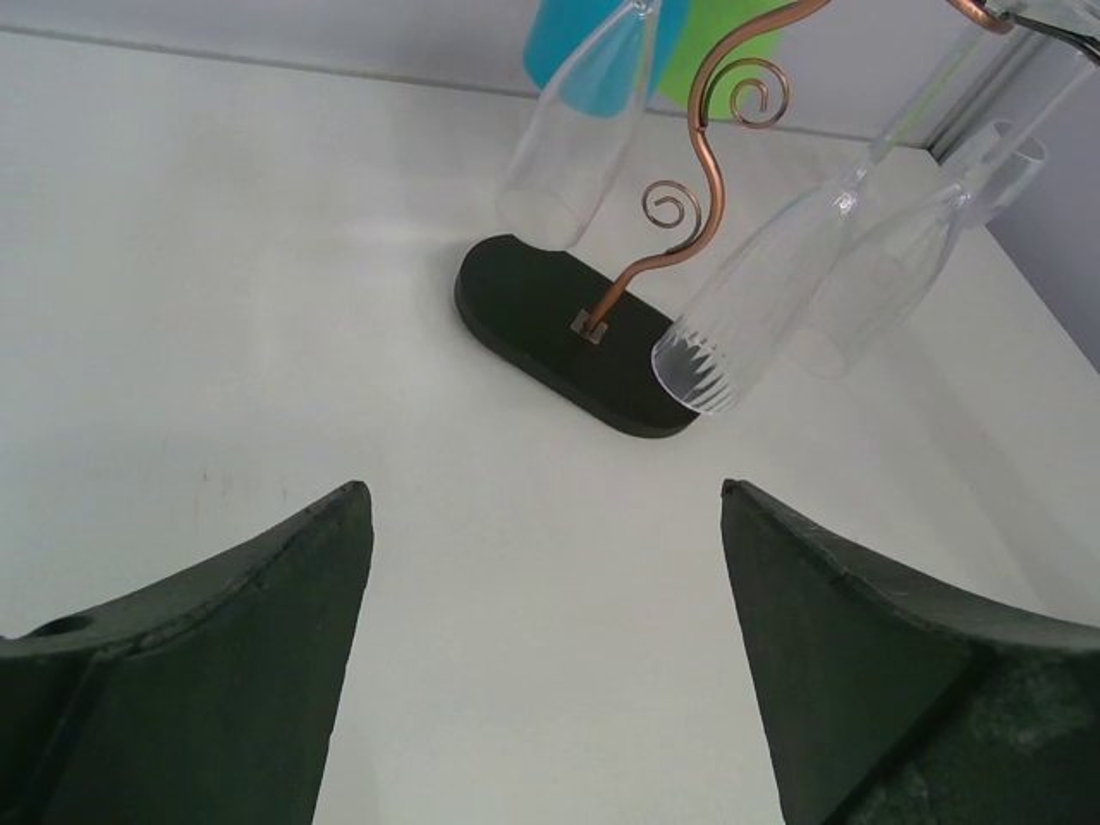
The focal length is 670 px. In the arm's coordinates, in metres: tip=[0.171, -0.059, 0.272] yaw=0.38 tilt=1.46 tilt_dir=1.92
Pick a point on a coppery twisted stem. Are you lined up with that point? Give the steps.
Coppery twisted stem: pixel (659, 262)
Spot straight below the gripper: (416, 707)
Error right in the picture ≈ 0.120 m
Error up in the picture ≈ 0.263 m
Picture right, in the arm's axes = (cos(yaw), sin(yaw)) = (cos(0.38), sin(0.38)) = (0.929, 0.371)
Picture up, in the arm's axes = (-sin(yaw), cos(yaw)) = (-0.371, 0.929)
Move = error right * picture right + error up * picture up = 0.120 * (0.929, 0.371) + 0.263 * (-0.371, 0.929) = (0.014, 0.289) m
Goal = tip + move = (0.171, -0.059) + (0.014, 0.289) = (0.185, 0.230) m
Distance to move = sqrt(0.014^2 + 0.289^2) = 0.289 m
Lined up (within 0.02 m)? 0.289 >= 0.02, so no
